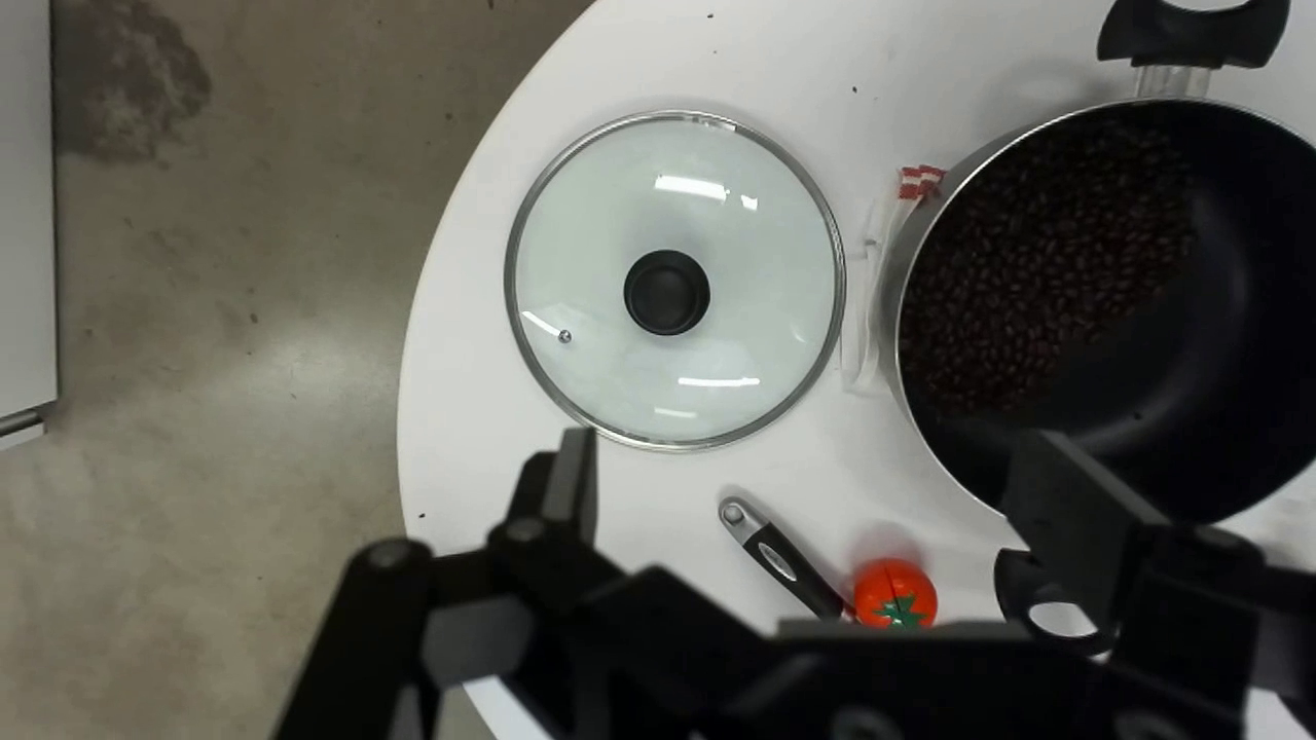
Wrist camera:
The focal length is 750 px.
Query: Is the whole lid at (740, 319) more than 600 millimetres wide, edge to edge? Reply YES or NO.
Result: NO.
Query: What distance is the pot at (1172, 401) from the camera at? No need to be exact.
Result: 49 centimetres.
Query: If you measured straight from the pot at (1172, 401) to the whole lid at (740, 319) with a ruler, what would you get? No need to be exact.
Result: 29 centimetres.
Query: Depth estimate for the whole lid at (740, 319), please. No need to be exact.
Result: 55 centimetres.
